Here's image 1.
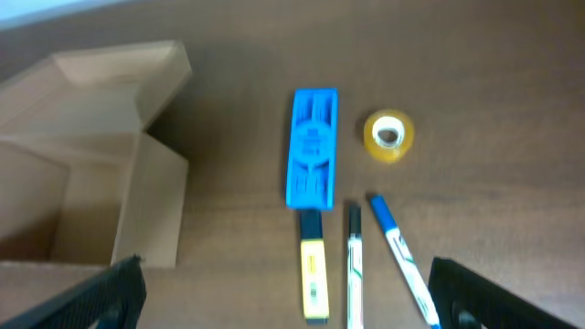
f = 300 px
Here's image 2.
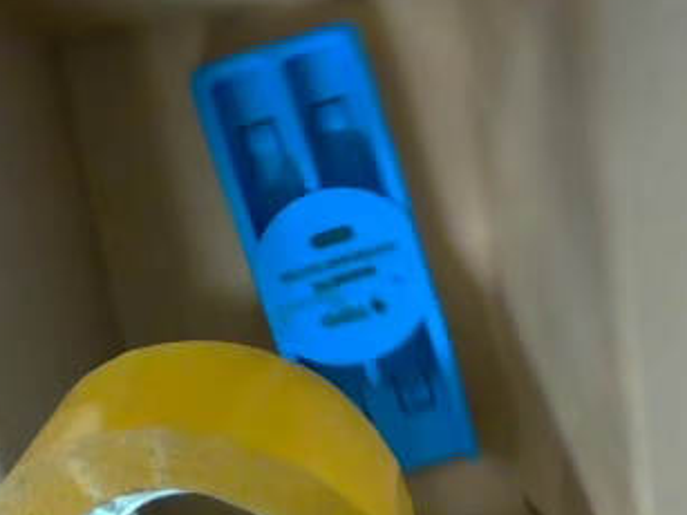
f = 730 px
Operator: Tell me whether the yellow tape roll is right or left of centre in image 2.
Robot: left
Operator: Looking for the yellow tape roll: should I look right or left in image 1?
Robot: right
